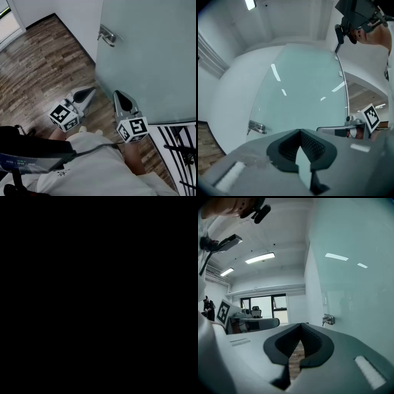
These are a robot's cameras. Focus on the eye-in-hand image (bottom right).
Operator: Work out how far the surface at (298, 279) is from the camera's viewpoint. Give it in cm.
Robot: 271.2 centimeters
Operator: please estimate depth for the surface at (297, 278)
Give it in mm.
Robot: 2719 millimeters
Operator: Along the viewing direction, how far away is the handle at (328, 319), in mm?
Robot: 453 millimeters
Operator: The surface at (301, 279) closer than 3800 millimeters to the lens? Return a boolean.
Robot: true
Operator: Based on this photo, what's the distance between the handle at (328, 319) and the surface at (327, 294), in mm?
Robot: 240 millimeters
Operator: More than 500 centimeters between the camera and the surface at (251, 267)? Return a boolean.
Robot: false
